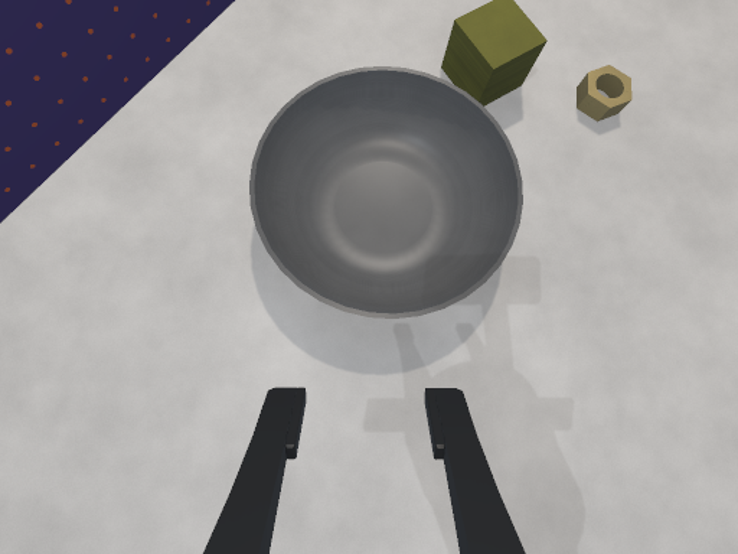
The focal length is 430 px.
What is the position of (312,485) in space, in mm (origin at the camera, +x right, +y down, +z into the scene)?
(-34, 123, 257)

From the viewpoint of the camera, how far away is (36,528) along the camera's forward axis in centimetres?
24.5

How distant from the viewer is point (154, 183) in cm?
29.9

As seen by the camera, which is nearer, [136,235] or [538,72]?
[136,235]

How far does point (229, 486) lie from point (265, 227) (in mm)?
155

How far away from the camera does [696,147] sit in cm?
32.4

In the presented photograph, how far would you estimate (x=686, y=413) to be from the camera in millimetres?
276

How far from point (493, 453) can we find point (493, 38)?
0.27 m

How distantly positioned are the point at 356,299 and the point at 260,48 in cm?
21.3

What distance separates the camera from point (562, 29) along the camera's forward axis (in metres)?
0.35

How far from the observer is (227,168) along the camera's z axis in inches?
11.98

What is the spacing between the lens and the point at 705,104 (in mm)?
334

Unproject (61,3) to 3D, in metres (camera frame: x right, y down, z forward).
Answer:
(-0.381, -0.338, 0.536)

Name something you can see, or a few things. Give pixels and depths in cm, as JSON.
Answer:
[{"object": "bowl", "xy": [385, 192], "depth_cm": 30.0}, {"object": "cube", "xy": [492, 51], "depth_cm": 28.4}, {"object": "nut", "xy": [607, 85], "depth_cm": 32.7}]

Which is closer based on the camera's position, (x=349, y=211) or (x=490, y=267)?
(x=490, y=267)

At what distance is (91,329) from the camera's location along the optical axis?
0.27 metres

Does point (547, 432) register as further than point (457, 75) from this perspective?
No

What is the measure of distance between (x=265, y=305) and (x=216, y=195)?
0.09m
